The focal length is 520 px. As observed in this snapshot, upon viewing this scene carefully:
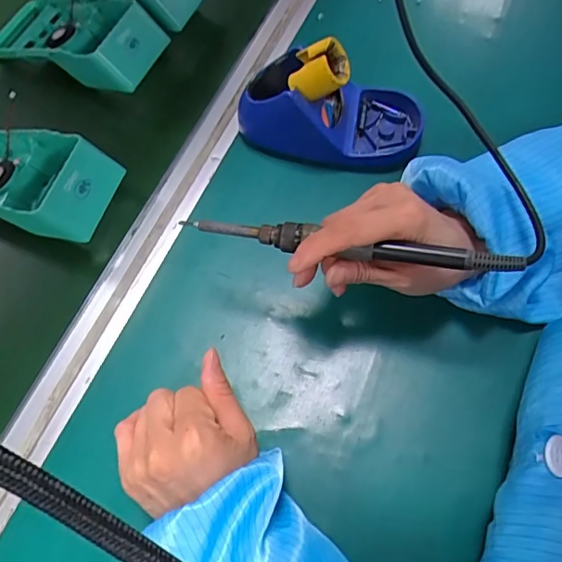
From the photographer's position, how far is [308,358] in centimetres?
39.8

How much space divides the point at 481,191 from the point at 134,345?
0.28 metres

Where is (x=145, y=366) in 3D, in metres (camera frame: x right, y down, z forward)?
(-0.104, 0.065, 0.397)

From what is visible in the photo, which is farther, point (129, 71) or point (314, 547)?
point (129, 71)

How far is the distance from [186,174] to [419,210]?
0.24 m

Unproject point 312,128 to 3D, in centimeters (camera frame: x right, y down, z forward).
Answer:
(2.6, -12.5, 42.5)

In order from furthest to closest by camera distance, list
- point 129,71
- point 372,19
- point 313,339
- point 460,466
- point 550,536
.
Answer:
point 372,19, point 129,71, point 313,339, point 460,466, point 550,536

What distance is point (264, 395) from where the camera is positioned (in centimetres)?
38.3

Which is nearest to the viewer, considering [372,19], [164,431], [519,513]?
[519,513]

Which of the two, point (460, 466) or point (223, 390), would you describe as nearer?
point (223, 390)

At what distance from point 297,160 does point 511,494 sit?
1.002ft

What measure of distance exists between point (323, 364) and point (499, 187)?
17.6cm

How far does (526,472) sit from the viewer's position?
27.9 centimetres

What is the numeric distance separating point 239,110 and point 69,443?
30.7 centimetres

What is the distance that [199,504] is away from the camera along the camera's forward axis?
0.941 feet

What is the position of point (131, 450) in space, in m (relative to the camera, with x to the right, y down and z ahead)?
(-0.093, 0.105, 0.321)

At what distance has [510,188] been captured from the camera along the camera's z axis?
35.2cm

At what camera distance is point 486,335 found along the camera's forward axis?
15.65 inches

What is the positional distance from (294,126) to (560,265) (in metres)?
0.23

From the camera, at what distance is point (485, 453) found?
14.41 inches

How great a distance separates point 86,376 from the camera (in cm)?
40.2

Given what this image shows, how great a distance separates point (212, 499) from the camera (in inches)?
11.41
